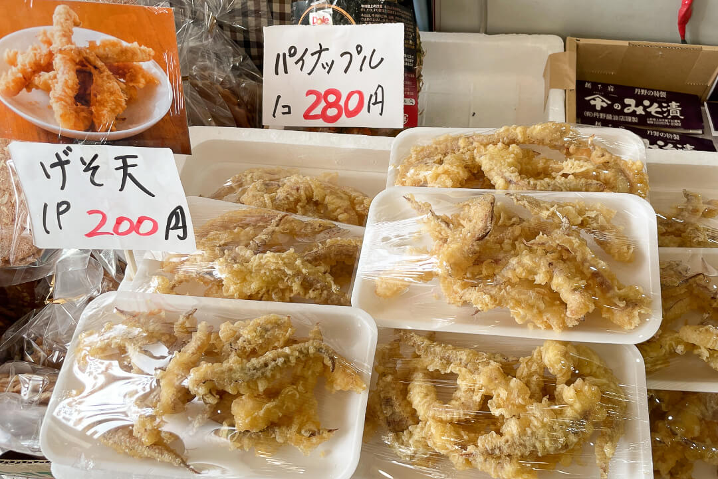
The larger object between the white foam tray at (451, 317) and the paper price card taped at (104, 197) turns out to be the white foam tray.
Relative to the camera, the paper price card taped at (104, 197) sits at a depth of 38.8 cm.
From the lens, the white foam tray at (451, 317) is about 39.2 cm away.
